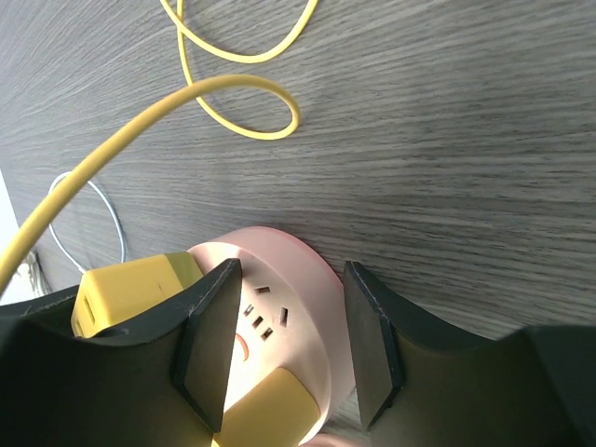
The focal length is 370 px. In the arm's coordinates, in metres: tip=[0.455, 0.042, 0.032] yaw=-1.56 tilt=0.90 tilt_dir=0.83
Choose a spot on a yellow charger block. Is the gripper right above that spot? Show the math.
Yellow charger block: pixel (116, 292)
Spot straight below the gripper: (292, 267)
Gap right in the picture ≈ -0.035 m
Gap up in the picture ≈ -0.004 m
Picture right, in the arm's axes = (cos(yaw), sin(yaw)) = (cos(-1.56), sin(-1.56)) = (0.011, -1.000)
Picture up, in the arm's axes = (-sin(yaw), cos(yaw)) = (1.000, 0.011)
Move = gap right × picture right + gap up × picture up = -0.035 × (0.011, -1.000) + (-0.004) × (1.000, 0.011) = (-0.004, 0.035) m
Goal = tip + move = (0.455, 0.042) + (-0.004, 0.035) = (0.451, 0.077) m
Distance to move = √((-0.004)² + 0.035²) = 0.035 m
Lined up (within 0.02 m)? 0.035 ≥ 0.02, so no
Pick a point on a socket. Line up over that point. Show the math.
Socket: pixel (292, 326)
Spot straight below the gripper: (292, 267)
Gap right in the picture ≈ 0.009 m
Gap up in the picture ≈ -0.020 m
Picture right, in the arm's axes = (cos(yaw), sin(yaw)) = (cos(-1.56), sin(-1.56)) = (0.011, -1.000)
Picture up, in the arm's axes = (-sin(yaw), cos(yaw)) = (1.000, 0.011)
Move = gap right × picture right + gap up × picture up = 0.009 × (0.011, -1.000) + (-0.020) × (1.000, 0.011) = (-0.020, -0.009) m
Goal = tip + move = (0.455, 0.042) + (-0.020, -0.009) = (0.435, 0.033) m
Distance to move = √((-0.020)² + (-0.009)²) = 0.022 m
Lined up already (within 0.02 m)? 0.022 ≥ 0.02, so no
